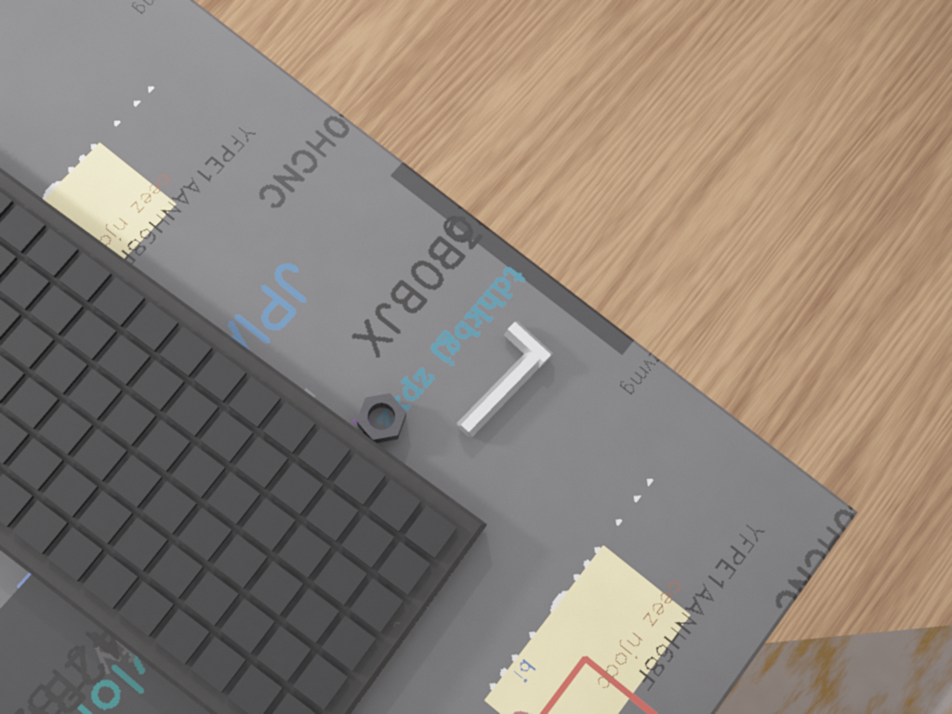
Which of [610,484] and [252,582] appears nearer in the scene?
[252,582]

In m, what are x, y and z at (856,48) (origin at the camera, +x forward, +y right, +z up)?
(1.673, 0.527, 0.427)

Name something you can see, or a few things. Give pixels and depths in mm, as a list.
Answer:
- nut (376, 403): 534 mm

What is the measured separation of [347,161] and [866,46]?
1300 millimetres

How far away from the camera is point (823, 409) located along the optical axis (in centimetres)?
153.7

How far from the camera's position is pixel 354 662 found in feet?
1.63

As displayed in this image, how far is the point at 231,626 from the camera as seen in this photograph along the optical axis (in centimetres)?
49.9

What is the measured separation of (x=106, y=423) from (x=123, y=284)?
0.205ft

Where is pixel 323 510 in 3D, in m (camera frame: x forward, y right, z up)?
(0.513, -0.065, -0.065)

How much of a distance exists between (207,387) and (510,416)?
0.14 meters

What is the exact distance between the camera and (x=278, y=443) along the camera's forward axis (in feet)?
1.71

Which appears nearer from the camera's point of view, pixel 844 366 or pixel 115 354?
pixel 115 354

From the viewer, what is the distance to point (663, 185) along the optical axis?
1.60 metres

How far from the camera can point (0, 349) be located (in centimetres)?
52.7

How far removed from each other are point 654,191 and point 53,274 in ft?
3.82

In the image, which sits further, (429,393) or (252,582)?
(429,393)

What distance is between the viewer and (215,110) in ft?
1.89

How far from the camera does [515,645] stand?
0.52 meters
